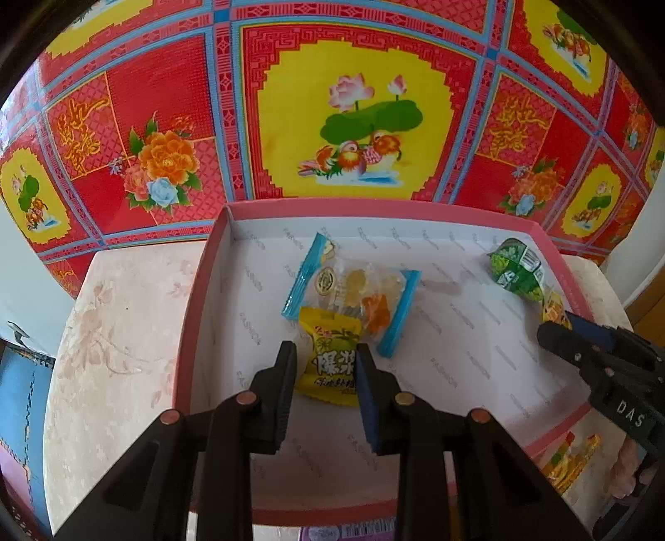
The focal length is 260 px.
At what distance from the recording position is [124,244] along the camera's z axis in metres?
0.172

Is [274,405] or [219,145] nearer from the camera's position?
[274,405]

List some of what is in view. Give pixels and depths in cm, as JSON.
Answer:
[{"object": "yellow candy packet", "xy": [328, 360], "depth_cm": 11.4}, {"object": "pink-rimmed box", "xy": [415, 205], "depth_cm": 16.9}]

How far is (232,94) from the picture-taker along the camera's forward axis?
3.99 inches

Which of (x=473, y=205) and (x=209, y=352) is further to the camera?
(x=473, y=205)

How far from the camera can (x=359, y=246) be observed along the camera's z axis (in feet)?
0.583

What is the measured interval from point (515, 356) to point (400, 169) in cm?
14.9

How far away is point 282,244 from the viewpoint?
0.572 ft

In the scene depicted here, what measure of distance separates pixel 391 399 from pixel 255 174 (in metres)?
0.143

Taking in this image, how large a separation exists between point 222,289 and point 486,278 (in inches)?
7.53

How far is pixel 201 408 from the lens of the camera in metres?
0.100

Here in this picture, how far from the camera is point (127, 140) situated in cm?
10.4

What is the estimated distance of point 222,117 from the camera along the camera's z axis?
11.1cm

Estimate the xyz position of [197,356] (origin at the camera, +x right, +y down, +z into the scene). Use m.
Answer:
(-0.059, 0.034, 0.108)

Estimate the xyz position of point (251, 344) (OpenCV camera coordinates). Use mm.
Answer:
(-38, 33, 130)

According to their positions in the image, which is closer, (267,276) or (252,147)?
(252,147)

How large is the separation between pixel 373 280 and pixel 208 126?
13.0 cm

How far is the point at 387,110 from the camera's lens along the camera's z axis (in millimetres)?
116
